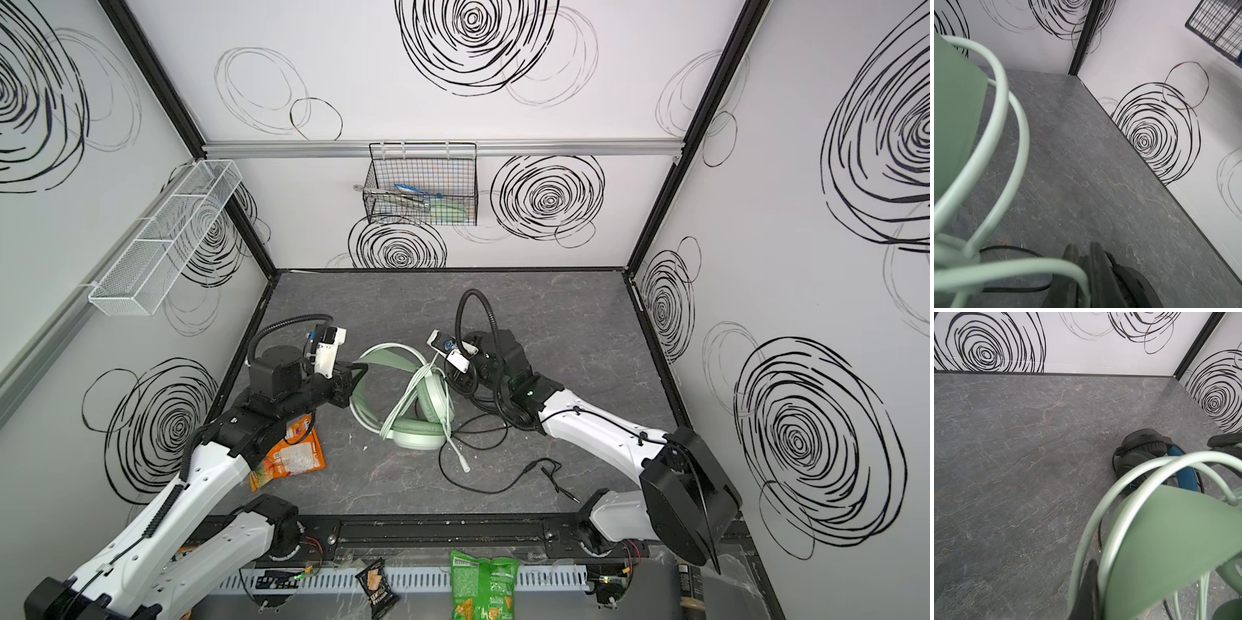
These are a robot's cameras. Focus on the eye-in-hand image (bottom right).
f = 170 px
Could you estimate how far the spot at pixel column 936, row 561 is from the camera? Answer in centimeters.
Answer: 24.5 centimeters
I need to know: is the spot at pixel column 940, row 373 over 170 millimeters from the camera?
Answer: yes
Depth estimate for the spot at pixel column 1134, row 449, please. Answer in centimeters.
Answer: 34.3 centimeters
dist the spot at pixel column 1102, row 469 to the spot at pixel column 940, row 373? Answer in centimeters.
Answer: 42.3 centimeters
